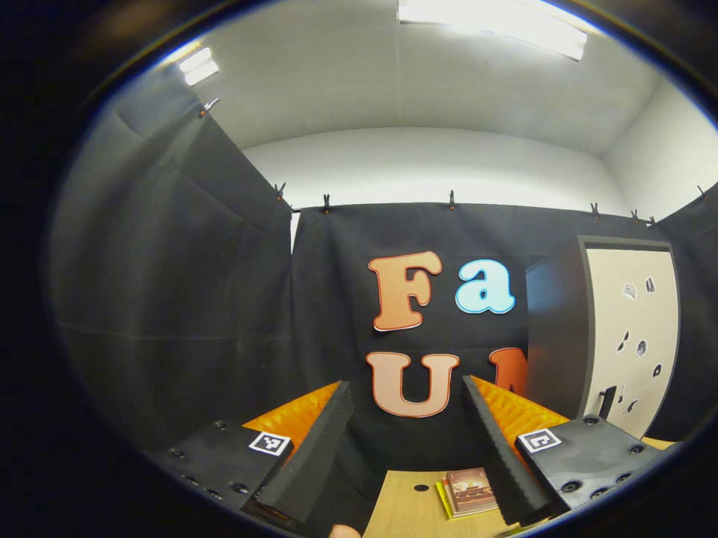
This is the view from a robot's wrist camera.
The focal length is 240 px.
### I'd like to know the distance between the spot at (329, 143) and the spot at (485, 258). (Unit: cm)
158.0 centimetres

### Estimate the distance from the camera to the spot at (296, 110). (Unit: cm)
150.3 centimetres

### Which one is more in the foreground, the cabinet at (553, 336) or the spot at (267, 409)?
the cabinet at (553, 336)

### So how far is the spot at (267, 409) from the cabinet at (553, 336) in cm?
84.5 centimetres

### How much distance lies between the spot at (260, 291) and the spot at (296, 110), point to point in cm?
172.4 centimetres

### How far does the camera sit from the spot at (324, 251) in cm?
98.8 centimetres

